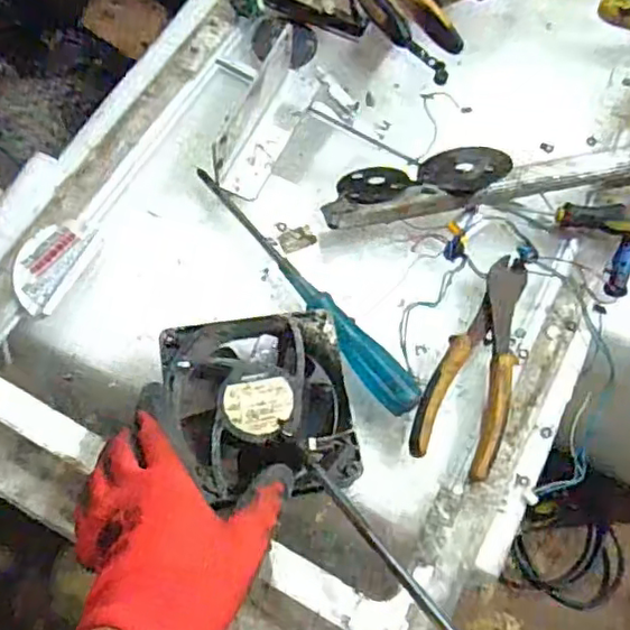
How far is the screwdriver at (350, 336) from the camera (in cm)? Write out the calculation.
Edge pixels: (196, 171), (420, 397)
Physical span parallel to the image plane ~ 23.6 cm
Span in the image = sqrt((420 - 196)**2 + (397 - 171)**2) = 318 px
Focal length ~ 660 px
Distance = focal length * physical span / span in the image = 660 * 23.6 / 318 = 49.0 cm
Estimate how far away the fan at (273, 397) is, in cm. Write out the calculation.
Edge pixels: (263, 315), (294, 495)
Physical span parallel to the image plane ~ 12.2 cm
Span in the image = sqrt((294 - 263)**2 + (495 - 315)**2) = 183 px
Distance = focal length * physical span / span in the image = 660 * 12.2 / 183 = 44.0 cm
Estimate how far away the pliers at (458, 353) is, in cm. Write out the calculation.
Edge pixels: (518, 258), (472, 482)
Physical span parallel to the image plane ~ 16.6 cm
Span in the image = sqrt((518 - 472)**2 + (482 - 258)**2) = 229 px
Distance = focal length * physical span / span in the image = 660 * 16.6 / 229 = 47.8 cm
